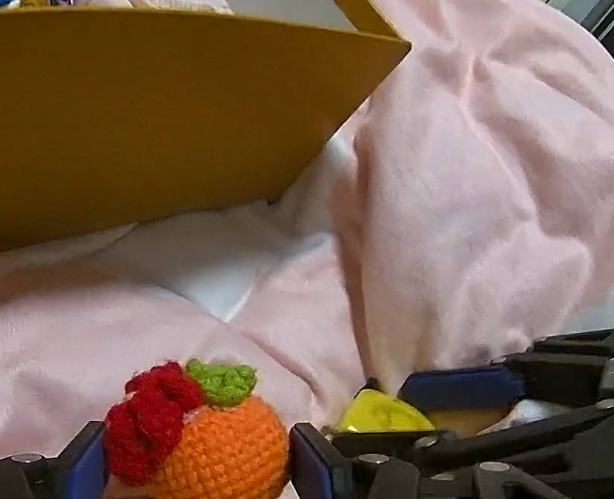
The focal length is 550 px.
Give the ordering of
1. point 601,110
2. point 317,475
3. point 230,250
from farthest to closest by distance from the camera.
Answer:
point 601,110
point 230,250
point 317,475

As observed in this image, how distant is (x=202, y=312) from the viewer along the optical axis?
0.234 m

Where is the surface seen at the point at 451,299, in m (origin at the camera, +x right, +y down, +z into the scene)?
(0.069, 0.022, 0.258)

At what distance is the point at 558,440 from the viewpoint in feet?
0.502

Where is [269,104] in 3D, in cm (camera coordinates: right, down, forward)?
(-1.4, -5.9, 21.9)

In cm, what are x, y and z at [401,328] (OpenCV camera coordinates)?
(4.6, 3.7, 26.0)

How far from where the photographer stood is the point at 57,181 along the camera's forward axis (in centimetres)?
18.2

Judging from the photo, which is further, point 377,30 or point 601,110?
point 601,110

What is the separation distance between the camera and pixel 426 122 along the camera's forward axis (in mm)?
280

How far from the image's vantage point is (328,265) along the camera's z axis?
0.287 meters

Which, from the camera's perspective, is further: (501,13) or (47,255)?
(501,13)

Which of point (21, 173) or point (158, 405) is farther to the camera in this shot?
point (21, 173)

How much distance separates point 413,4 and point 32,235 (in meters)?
0.275

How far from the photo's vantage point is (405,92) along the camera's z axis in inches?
11.05

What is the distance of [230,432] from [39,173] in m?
0.111

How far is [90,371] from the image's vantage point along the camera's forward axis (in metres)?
0.177

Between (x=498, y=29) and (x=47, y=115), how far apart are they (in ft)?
0.975

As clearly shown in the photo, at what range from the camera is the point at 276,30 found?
0.178 m

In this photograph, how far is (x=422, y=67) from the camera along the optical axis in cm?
29.2

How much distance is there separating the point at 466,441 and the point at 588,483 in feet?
0.165

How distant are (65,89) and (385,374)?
0.195 meters

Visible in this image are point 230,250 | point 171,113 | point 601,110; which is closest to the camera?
point 171,113

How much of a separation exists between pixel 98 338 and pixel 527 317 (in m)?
0.196
